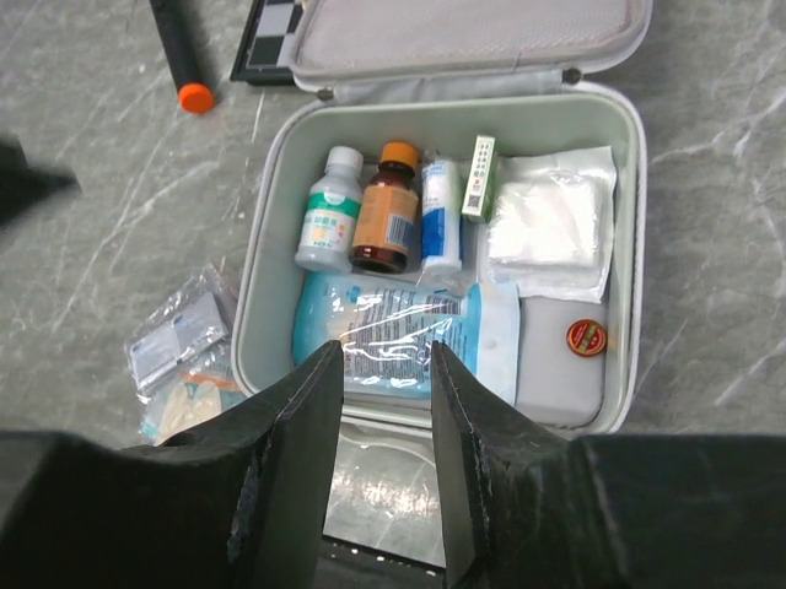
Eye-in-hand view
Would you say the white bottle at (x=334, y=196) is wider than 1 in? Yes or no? Yes
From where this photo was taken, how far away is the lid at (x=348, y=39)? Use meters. Around 0.354 m
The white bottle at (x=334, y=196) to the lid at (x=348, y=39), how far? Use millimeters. Around 115 mm
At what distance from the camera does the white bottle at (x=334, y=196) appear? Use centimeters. Around 37.4 cm
